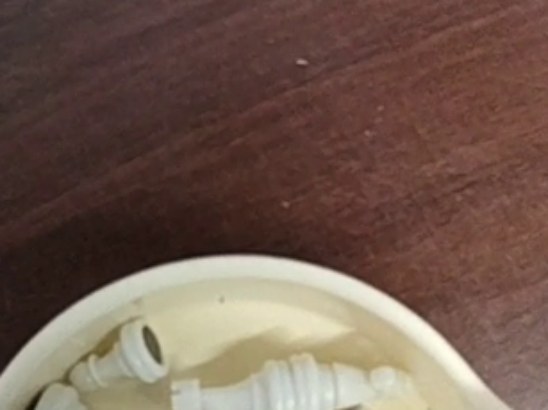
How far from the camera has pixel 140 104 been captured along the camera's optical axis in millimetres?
172

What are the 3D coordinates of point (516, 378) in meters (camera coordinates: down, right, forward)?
(0.049, 0.072, 0.161)

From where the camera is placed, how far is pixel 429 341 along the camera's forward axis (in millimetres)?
123

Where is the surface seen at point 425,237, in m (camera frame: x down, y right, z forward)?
(0.009, 0.044, 0.169)

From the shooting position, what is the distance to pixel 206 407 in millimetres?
132

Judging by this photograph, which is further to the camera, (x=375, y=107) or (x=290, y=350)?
(x=375, y=107)

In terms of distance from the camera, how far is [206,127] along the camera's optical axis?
17.2 cm

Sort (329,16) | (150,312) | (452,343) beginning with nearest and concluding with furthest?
1. (150,312)
2. (452,343)
3. (329,16)

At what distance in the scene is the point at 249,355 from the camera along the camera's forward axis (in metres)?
0.147

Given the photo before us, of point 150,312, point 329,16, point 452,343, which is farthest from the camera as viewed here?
point 329,16

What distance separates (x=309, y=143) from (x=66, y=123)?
0.071m

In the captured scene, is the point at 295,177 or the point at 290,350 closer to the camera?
the point at 290,350

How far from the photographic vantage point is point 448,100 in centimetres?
17.9

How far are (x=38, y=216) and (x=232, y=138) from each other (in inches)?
2.37

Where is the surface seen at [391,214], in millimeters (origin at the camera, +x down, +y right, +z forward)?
(3, 34, 169)

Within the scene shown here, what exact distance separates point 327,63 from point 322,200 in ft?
0.142

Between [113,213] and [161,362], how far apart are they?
48mm

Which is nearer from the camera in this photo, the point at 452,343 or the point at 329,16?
the point at 452,343

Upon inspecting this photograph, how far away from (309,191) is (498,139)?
6.3cm

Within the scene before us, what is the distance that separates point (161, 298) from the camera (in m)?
0.129

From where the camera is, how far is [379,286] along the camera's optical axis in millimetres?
164

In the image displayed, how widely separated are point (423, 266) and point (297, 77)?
66mm

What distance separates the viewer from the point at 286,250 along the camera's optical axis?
16.4cm
